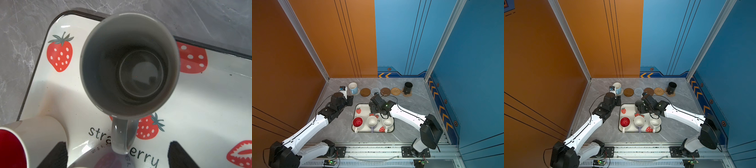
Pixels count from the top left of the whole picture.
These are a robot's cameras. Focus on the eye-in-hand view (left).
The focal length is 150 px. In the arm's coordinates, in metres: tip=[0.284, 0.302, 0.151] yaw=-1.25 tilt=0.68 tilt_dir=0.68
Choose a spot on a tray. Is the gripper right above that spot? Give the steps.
Tray: pixel (226, 100)
Spot straight below the gripper: (129, 133)
Gap right in the image ≈ 0.108 m
Gap up in the image ≈ 0.021 m
Image right, in the arm's axes = (cos(yaw), sin(yaw)) = (cos(-1.25), sin(-1.25)) = (0.315, -0.949)
Image up, in the arm's axes = (-sin(yaw), cos(yaw)) = (0.949, 0.315)
Move = gap right × image right + gap up × image up = 0.108 × (0.315, -0.949) + 0.021 × (0.949, 0.315) = (0.054, -0.096) m
Target = tip + move = (0.284, 0.302) + (0.054, -0.096) = (0.338, 0.206) m
Length of the move = √(0.054² + (-0.096)²) = 0.110 m
Lined up (within 0.02 m)? 0.110 ≥ 0.02, so no
